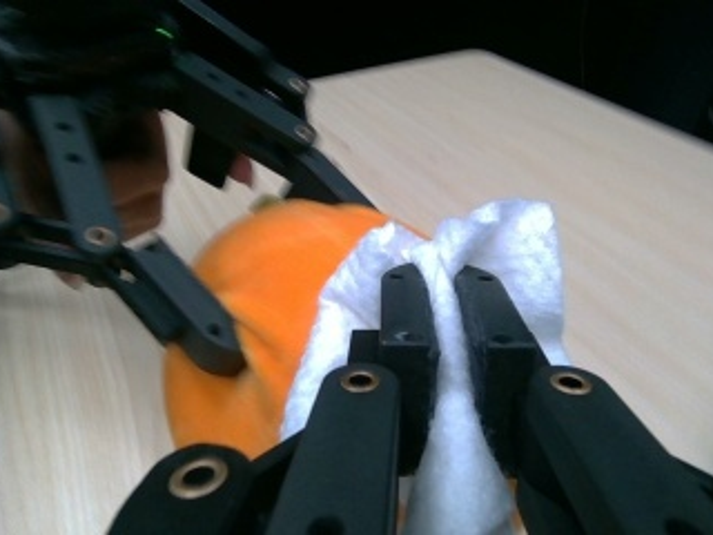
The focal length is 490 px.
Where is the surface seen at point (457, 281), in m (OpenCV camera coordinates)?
(0.021, 0.003, 0.099)

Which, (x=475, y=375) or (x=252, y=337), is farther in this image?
(x=252, y=337)

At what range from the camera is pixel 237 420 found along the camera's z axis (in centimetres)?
10.3

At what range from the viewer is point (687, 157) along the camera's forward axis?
1.450ft

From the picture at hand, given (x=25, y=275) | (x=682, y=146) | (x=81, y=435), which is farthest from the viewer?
(x=682, y=146)

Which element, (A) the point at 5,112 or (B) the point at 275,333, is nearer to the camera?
(B) the point at 275,333

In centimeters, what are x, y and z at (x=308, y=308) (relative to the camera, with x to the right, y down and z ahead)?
(-1.1, 0.9, 11.1)

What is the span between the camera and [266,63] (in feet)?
0.573

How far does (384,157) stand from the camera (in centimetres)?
44.0

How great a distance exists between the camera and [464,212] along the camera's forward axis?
0.370 m

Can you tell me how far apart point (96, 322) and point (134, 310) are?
195mm

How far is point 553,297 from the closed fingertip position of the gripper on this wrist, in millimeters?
29

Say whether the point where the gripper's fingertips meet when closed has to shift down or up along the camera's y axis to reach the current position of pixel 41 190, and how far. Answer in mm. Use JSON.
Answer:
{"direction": "up", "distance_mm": 30}

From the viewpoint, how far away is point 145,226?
20.3 cm

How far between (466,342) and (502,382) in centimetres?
1.5

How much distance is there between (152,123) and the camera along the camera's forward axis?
18.8 cm

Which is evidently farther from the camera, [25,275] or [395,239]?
[25,275]

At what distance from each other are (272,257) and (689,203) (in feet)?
1.295

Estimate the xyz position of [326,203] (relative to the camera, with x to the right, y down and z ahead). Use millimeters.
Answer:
(-10, -21, 162)

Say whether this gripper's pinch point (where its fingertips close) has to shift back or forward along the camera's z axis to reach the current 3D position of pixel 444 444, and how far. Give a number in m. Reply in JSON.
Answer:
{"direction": "back", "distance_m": 0.036}

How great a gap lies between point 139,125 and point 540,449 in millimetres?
178

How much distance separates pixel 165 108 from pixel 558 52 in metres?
1.457

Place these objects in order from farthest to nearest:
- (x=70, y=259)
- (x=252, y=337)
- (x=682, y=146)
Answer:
1. (x=682, y=146)
2. (x=70, y=259)
3. (x=252, y=337)

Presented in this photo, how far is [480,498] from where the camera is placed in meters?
0.072

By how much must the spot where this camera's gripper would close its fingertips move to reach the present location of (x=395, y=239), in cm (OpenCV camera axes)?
(-0.6, -1.3, 0.8)

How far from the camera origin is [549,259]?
4.45 inches
